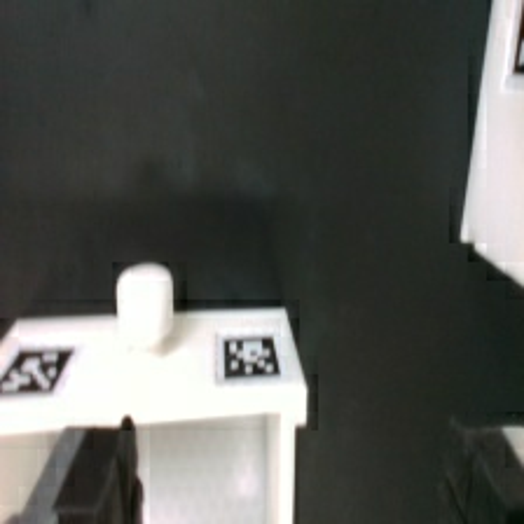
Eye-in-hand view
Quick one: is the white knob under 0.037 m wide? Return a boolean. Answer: true
